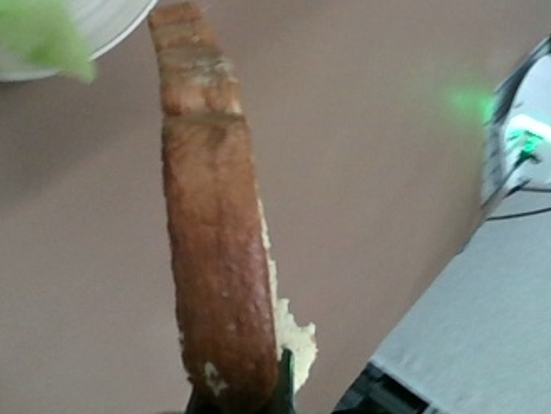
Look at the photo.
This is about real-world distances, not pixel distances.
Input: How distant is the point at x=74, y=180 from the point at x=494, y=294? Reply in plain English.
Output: Taking depth into account, the point at x=494, y=294 and the point at x=74, y=180 are 102.8 centimeters apart.
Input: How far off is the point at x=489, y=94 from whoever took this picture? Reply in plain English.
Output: The depth of the point at x=489, y=94 is 89.8 centimeters.
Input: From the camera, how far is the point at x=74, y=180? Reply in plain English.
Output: The distance from the camera to the point at x=74, y=180 comes out to 44.0 centimeters.
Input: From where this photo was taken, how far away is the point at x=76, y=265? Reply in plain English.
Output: The z-distance from the camera to the point at x=76, y=265 is 47.4 centimeters.
